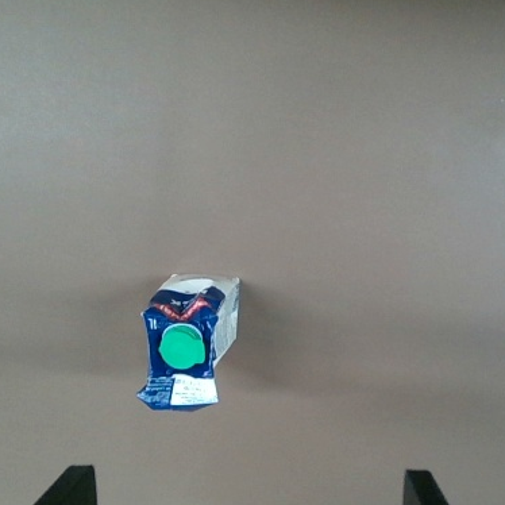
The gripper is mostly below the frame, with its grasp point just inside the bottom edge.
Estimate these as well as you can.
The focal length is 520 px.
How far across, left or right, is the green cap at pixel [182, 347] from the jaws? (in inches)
Looks like 2.7 inches left.
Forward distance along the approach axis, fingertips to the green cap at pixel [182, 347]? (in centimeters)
Around 23.5 centimeters forward.
